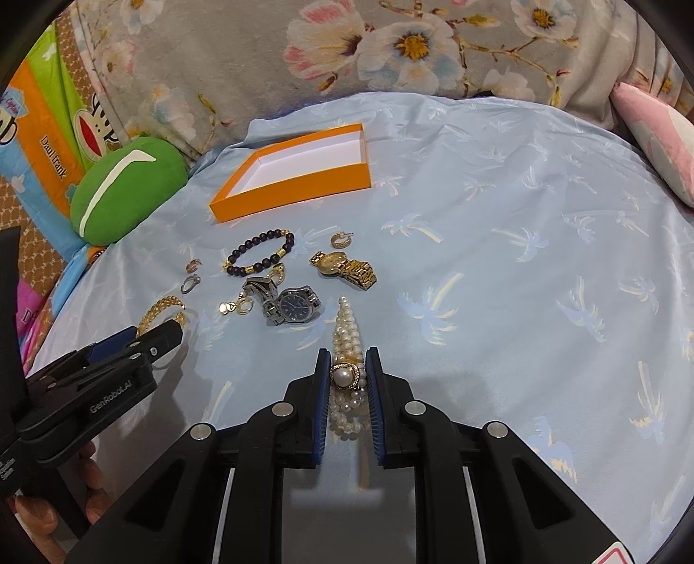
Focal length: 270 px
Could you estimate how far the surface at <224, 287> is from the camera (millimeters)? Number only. 222
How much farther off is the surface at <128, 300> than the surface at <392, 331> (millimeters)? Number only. 100
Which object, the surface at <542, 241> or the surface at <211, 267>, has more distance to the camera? surface at <211, 267>
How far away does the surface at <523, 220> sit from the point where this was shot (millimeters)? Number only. 195
